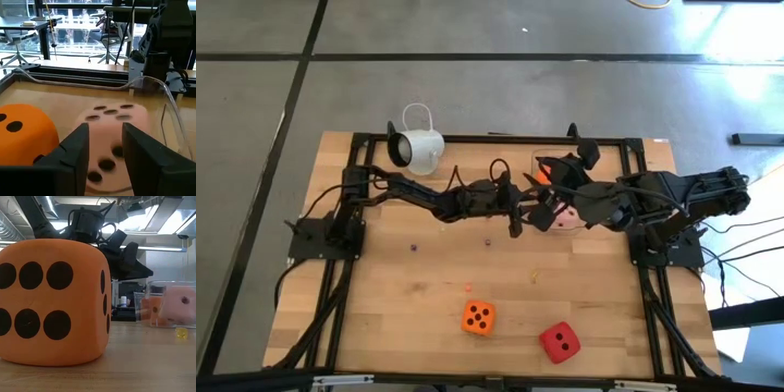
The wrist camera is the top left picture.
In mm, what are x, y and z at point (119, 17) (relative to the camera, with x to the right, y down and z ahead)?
(99, -374, 831)

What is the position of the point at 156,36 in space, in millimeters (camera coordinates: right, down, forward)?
(120, -127, 374)

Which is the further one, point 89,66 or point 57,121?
point 89,66

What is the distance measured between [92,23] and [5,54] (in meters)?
1.720

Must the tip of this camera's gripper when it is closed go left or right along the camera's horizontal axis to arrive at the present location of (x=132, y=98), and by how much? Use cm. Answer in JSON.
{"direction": "right", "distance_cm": 8.0}

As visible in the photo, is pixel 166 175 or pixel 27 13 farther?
pixel 27 13

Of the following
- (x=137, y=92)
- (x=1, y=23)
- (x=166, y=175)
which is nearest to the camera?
(x=166, y=175)

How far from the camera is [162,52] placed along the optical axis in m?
0.393

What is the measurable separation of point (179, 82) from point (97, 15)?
8.933 ft

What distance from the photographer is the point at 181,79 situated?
0.444 metres

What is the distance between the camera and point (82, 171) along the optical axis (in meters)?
0.074

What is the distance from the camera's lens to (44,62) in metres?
0.608

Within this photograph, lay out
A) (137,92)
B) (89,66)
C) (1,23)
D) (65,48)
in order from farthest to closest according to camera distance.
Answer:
(65,48)
(1,23)
(89,66)
(137,92)

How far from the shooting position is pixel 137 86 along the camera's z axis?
449mm

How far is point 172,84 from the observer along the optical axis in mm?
431

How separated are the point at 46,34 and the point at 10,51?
1705mm

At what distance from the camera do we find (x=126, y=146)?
9.4cm

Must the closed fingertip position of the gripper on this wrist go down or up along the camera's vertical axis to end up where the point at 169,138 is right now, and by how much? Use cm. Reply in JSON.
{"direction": "down", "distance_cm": 5.2}

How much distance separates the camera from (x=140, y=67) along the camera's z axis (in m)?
0.517

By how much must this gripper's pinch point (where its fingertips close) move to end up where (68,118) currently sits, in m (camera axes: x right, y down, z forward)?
(-0.063, 0.021, 0.239)

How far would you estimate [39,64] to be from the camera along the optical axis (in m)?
0.556

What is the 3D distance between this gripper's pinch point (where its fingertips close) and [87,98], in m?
0.320

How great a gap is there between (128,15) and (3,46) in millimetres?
3126

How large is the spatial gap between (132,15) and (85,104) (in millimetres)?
526

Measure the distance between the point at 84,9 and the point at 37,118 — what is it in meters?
2.996

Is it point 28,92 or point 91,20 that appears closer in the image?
point 28,92

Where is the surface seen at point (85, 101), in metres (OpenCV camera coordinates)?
(-0.030, 0.007, 0.416)
